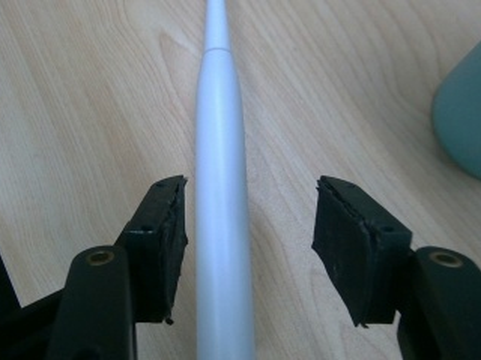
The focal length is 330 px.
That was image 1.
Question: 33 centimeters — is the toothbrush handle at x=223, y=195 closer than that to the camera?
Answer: yes

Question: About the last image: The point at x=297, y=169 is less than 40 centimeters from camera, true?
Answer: yes

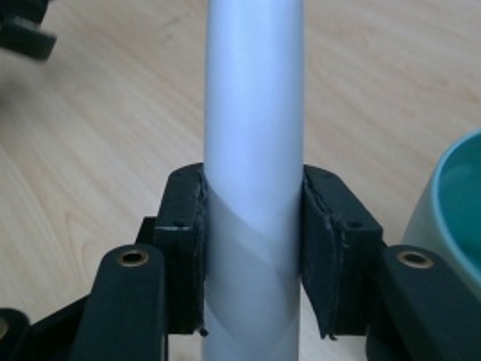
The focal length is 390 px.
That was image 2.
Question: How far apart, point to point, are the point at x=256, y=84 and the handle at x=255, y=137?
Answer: approximately 1.2 centimeters

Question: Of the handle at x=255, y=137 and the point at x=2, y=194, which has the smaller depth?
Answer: the handle at x=255, y=137

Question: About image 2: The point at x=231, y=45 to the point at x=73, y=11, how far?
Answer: approximately 41.3 centimeters

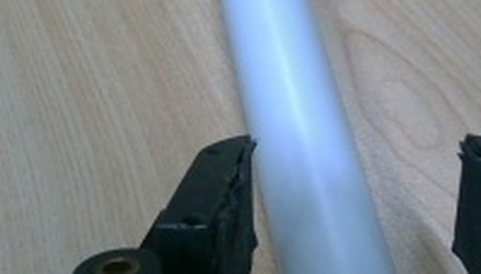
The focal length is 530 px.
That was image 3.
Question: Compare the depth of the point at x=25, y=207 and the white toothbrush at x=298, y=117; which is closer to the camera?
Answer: the white toothbrush at x=298, y=117

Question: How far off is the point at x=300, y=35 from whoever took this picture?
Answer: approximately 14.1 centimeters

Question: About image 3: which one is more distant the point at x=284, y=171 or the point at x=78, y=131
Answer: the point at x=78, y=131

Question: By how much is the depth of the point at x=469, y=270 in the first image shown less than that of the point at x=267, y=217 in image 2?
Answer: 2.5 centimeters

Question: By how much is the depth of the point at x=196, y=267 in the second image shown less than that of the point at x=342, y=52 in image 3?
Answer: 8.0 centimeters

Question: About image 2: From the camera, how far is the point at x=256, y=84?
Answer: approximately 8.6 centimeters

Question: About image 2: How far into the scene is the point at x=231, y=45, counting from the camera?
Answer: approximately 8.7 centimeters

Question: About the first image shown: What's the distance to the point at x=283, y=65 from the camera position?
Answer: approximately 18.5 centimeters

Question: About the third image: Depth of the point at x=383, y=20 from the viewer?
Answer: approximately 15.7 centimeters

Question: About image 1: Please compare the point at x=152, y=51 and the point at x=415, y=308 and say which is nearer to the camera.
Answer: the point at x=415, y=308

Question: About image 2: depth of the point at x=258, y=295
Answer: approximately 9.0 centimeters

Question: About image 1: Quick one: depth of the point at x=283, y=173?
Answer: approximately 17.2 centimeters

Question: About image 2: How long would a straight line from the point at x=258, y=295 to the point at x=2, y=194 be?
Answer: approximately 26.5 centimeters

